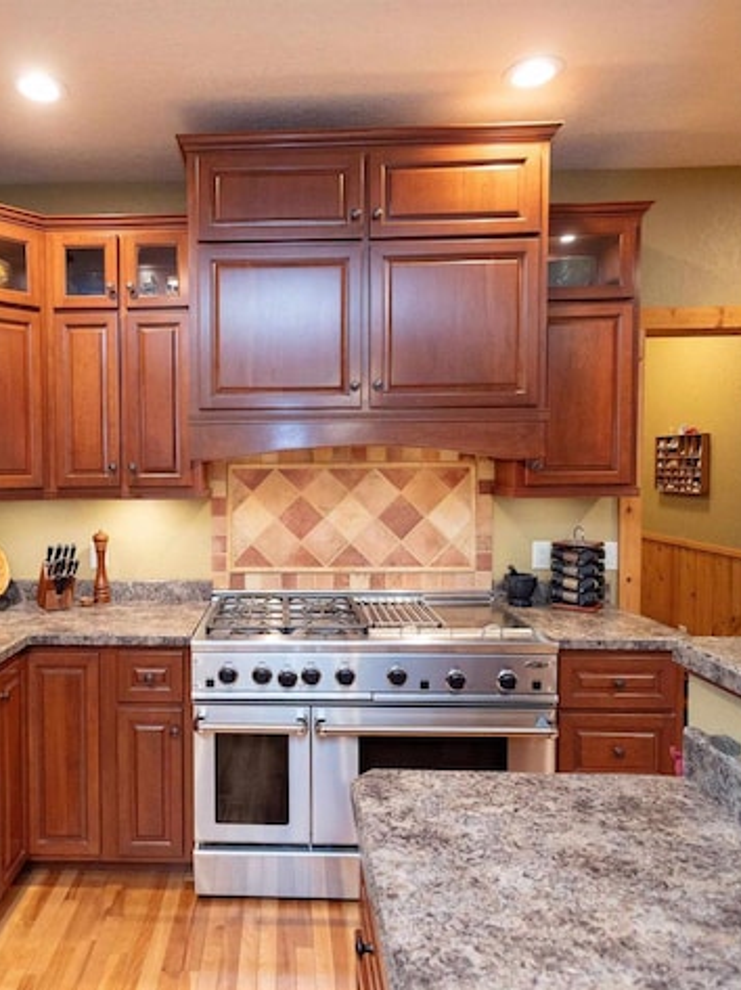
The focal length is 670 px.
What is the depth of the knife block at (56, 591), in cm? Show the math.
Edge pixels: (45, 565), (45, 611)
Real size ≈ 18.8 cm
Size in pixels = 611 − 565 = 46 px
Depth = focal length × real size ÷ size in pixels = 670 × 18.8 ÷ 46 = 273.8 cm
